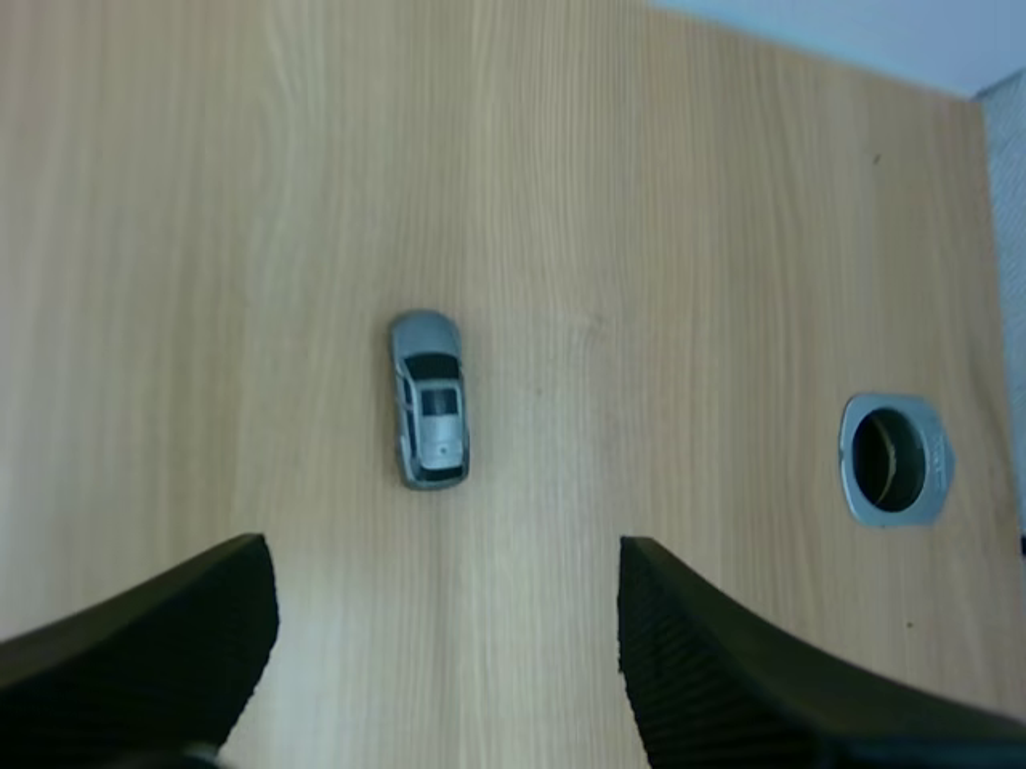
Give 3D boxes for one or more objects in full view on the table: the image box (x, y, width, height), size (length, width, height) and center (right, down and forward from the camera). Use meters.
- silver toy car: [390, 311, 80, 179]; [0.065, 0.025, 0.022]; [-0.033, 0.006, 0.237] m

